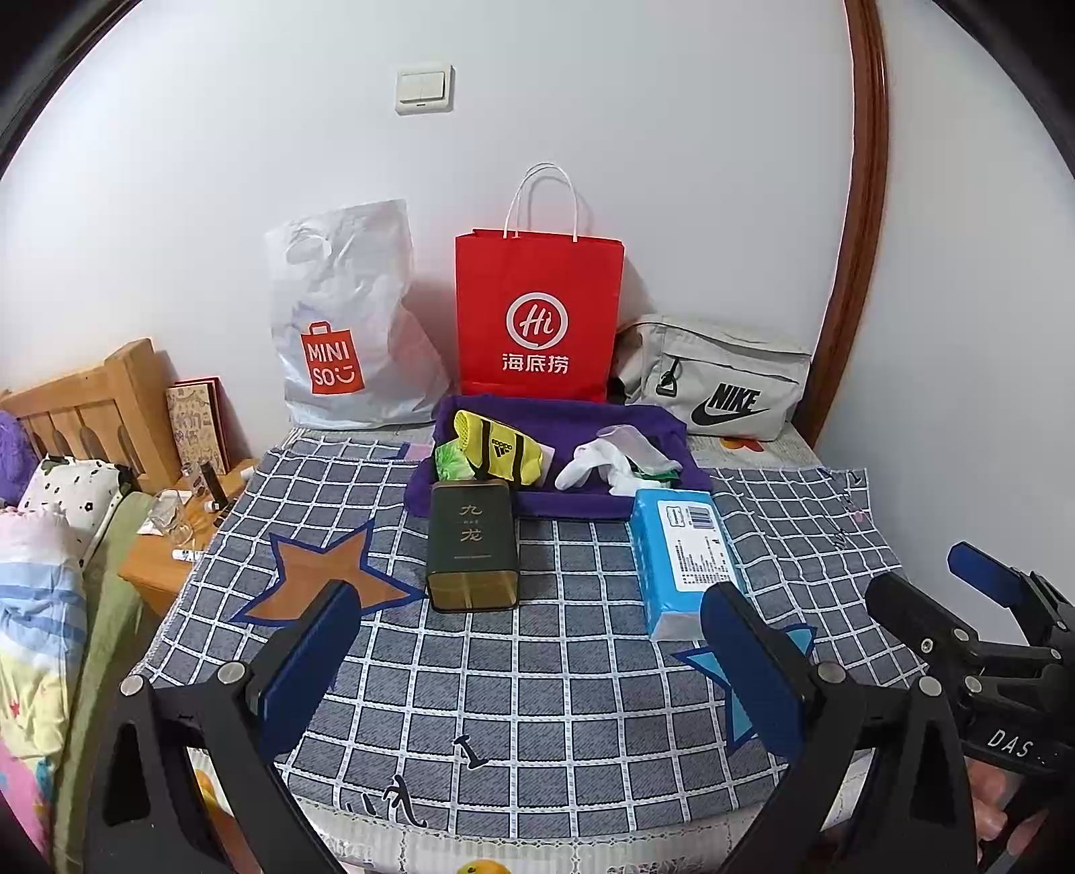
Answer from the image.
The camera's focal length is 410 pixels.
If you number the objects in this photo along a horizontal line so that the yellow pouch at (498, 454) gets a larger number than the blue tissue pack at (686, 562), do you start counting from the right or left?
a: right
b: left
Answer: a
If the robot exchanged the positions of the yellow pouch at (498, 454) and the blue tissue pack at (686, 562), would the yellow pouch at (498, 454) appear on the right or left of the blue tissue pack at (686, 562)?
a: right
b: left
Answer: a
